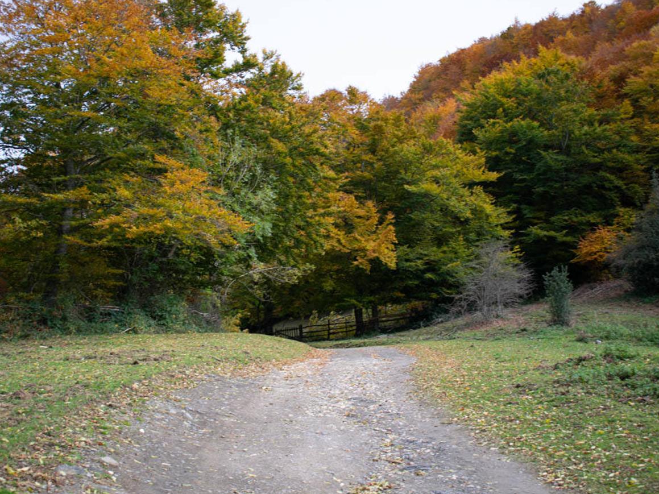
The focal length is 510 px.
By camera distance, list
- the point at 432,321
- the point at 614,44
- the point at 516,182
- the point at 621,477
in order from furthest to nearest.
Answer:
the point at 614,44 > the point at 516,182 > the point at 432,321 > the point at 621,477

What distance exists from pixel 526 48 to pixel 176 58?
164 ft

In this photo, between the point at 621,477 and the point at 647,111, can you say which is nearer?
the point at 621,477

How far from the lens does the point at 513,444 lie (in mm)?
6682

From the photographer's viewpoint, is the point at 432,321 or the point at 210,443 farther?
the point at 432,321

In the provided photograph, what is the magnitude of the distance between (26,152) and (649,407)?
1846 centimetres

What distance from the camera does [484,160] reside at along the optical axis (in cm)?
3194

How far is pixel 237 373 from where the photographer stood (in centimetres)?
1186

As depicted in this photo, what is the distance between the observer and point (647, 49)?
3494 centimetres

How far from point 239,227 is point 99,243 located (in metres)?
4.43

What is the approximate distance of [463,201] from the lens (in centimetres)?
2999

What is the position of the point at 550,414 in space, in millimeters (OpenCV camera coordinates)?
(3201, 2430, 7529)

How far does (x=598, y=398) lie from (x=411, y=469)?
336 cm

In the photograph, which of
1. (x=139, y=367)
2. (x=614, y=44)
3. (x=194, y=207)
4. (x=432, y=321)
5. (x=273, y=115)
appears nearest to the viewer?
(x=139, y=367)

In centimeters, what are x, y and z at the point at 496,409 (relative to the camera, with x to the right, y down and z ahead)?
(268, 261, 829)

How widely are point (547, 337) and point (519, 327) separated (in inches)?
118

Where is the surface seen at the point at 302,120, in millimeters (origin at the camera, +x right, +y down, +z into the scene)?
(-1263, -5820, 23335)

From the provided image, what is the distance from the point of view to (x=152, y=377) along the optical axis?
930cm

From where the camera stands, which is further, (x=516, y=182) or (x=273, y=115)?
(x=516, y=182)

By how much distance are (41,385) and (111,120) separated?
10.1m

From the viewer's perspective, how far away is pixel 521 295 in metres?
27.4

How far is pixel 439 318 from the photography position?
88.5 feet

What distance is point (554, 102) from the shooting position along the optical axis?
33318mm
